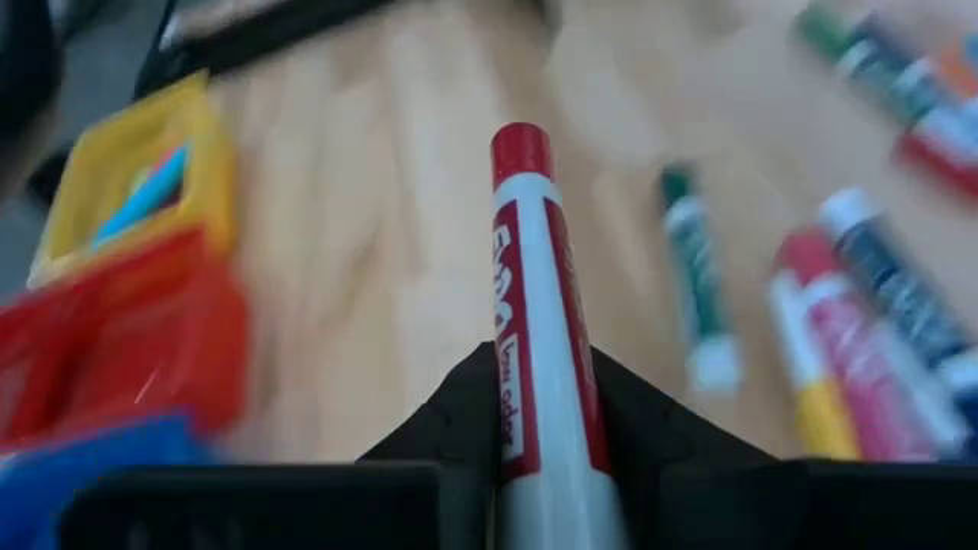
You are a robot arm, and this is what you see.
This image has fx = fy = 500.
need width of the red cap at (806, 254)
Measure in cm. about 2.3 centimetres
please estimate depth for the green marker at (714, 368)
Measure in cm. about 20.1 centimetres
